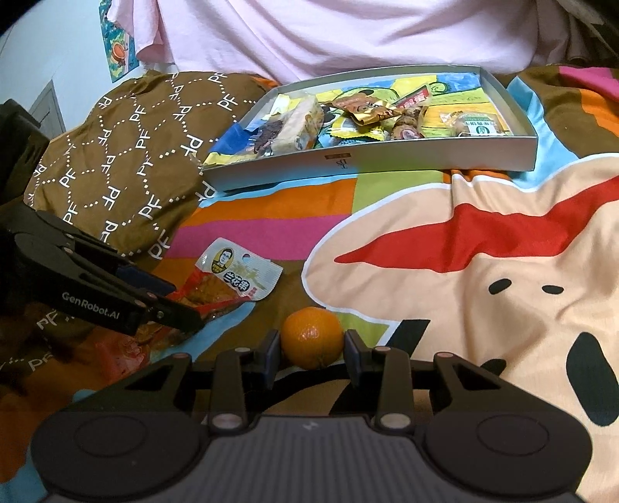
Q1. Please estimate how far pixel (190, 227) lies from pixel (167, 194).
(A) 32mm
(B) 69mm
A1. B

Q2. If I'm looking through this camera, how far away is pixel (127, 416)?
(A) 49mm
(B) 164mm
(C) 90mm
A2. A

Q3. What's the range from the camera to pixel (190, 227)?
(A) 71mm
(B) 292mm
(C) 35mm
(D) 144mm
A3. B

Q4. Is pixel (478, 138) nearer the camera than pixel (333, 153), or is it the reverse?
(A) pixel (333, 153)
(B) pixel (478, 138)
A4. B

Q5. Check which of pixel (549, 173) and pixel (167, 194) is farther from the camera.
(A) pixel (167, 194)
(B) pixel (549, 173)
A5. A

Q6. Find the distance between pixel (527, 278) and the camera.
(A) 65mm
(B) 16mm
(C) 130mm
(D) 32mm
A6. C

